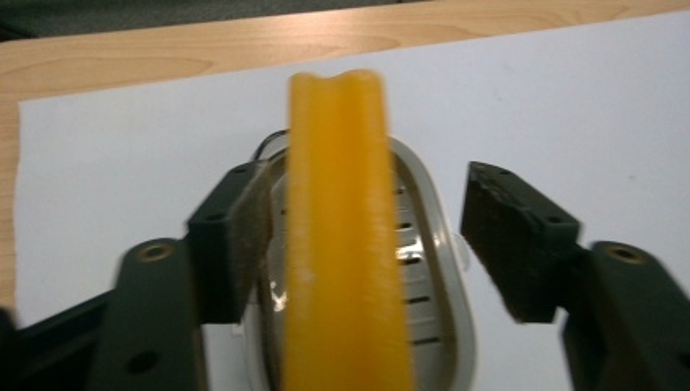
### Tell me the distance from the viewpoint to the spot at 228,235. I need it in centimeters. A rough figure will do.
7

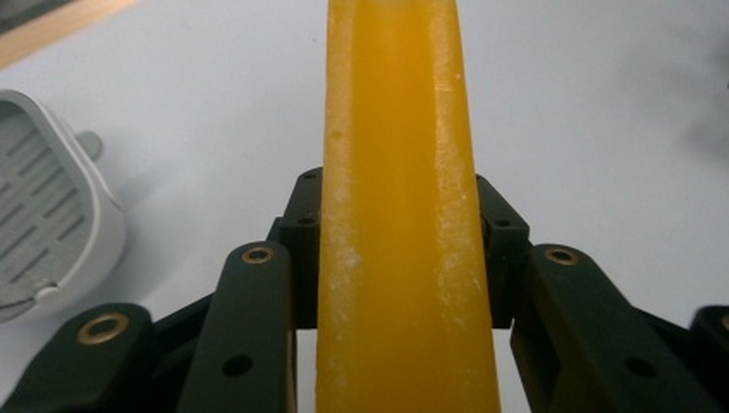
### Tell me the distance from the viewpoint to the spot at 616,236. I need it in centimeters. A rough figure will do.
23

